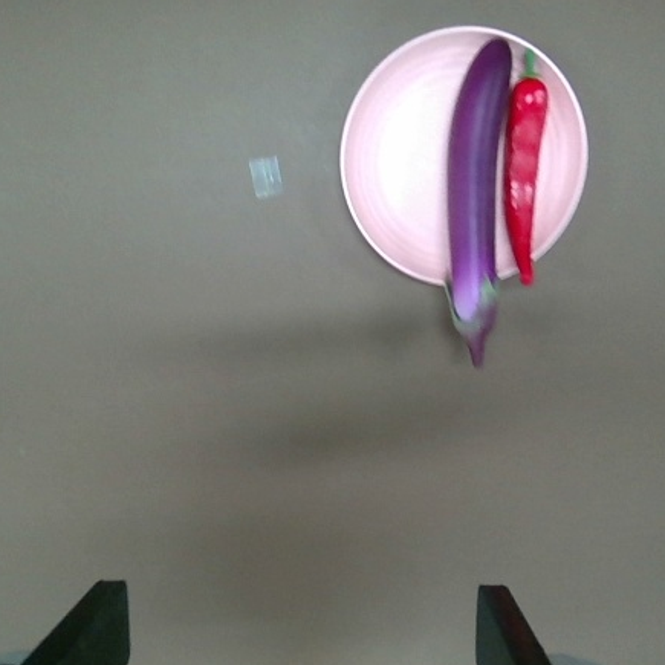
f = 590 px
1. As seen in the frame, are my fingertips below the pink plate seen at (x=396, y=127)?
yes
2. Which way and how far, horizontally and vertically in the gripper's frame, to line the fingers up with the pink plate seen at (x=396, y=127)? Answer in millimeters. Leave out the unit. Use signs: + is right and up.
[54, 234]
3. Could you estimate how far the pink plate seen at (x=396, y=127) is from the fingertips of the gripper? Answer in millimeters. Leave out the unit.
420
